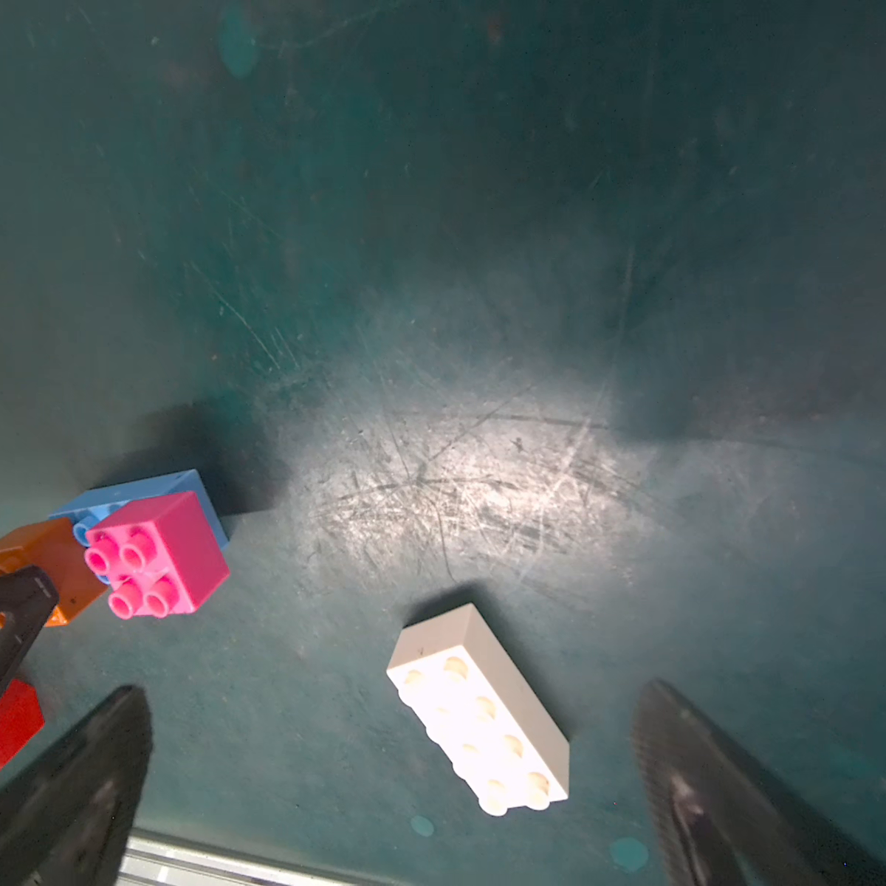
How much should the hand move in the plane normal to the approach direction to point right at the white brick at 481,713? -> It's 3 centimetres to the right and 6 centimetres down.
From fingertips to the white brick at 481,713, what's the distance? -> 8 centimetres away.
